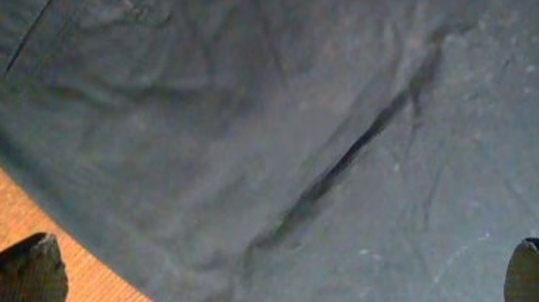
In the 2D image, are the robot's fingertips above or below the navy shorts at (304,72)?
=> below
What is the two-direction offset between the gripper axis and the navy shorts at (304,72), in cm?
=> right by 0.9, then down by 2.9
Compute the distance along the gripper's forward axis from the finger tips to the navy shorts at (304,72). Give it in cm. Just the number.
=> 16.4
